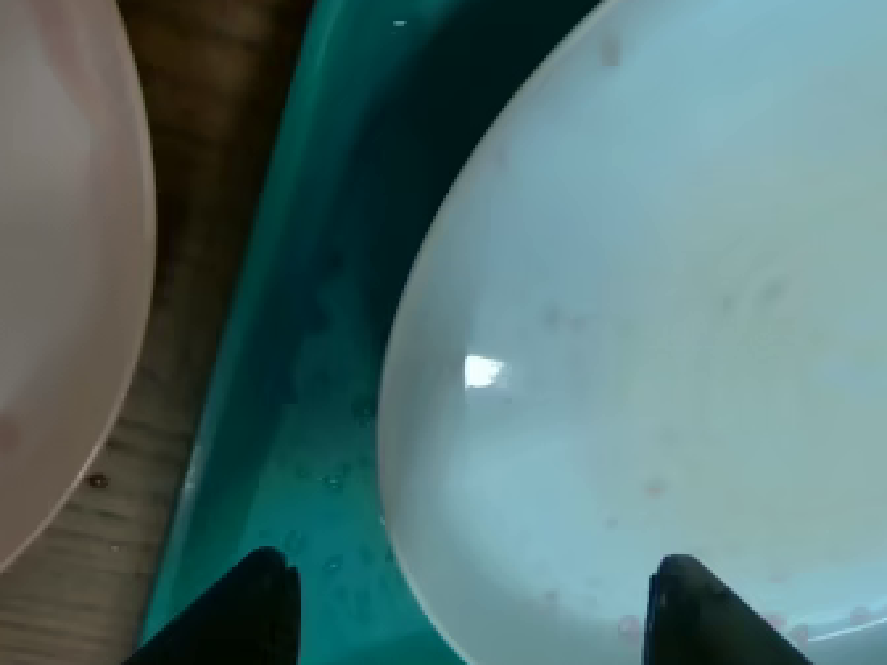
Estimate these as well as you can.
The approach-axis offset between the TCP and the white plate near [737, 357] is 6.8 cm.
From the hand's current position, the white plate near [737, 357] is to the right.
